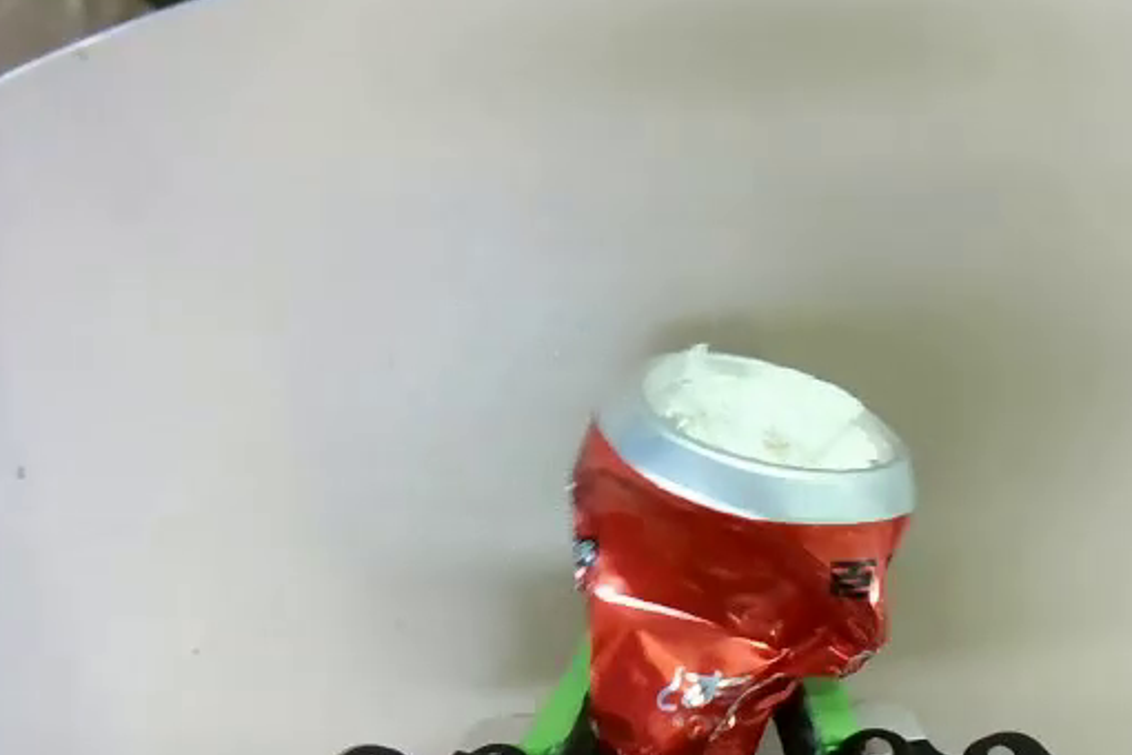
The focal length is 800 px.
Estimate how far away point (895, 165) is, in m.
0.140
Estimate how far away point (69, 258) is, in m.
0.137
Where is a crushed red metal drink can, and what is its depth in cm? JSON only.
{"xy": [731, 565], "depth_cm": 10.9}
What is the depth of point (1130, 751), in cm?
18.1
